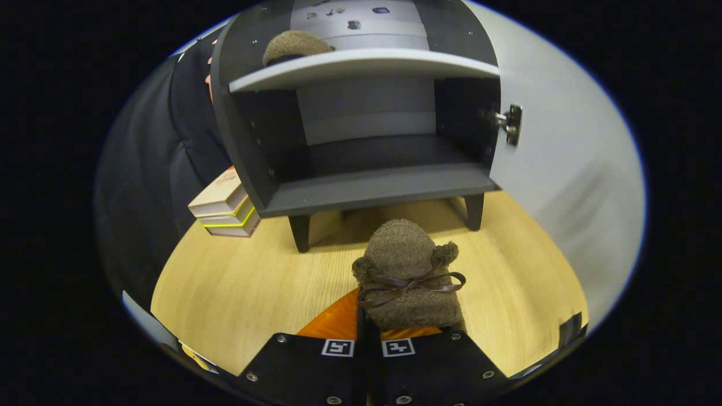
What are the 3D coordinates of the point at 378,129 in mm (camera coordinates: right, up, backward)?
(39, 194, -407)

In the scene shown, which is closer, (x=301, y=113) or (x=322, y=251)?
(x=322, y=251)

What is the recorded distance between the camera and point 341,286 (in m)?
0.24

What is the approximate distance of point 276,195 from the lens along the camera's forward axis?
0.26 meters

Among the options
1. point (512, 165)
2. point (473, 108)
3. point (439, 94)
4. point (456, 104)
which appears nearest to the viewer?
point (512, 165)

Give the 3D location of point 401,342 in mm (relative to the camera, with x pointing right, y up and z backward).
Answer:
(18, -71, -61)

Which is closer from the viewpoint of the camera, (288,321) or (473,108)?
(288,321)

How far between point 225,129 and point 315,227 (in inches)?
9.94

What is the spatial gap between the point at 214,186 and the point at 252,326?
366 millimetres

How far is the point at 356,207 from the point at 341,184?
5.2 centimetres

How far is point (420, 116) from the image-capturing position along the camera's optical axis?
0.39 metres

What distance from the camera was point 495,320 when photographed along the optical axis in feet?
0.47

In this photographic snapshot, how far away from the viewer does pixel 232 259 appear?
0.30m

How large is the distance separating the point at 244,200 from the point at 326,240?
19.9 centimetres

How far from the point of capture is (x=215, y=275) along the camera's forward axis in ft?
0.89

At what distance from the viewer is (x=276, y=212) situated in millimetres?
230

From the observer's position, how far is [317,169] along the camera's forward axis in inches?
12.25

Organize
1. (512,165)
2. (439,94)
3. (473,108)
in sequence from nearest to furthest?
(512,165) < (473,108) < (439,94)

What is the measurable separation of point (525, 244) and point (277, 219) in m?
0.49

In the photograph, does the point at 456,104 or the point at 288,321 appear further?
the point at 456,104

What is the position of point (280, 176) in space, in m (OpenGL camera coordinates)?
(-0.128, 0.049, -0.284)

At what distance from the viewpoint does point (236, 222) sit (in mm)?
328

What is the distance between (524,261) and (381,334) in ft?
0.92
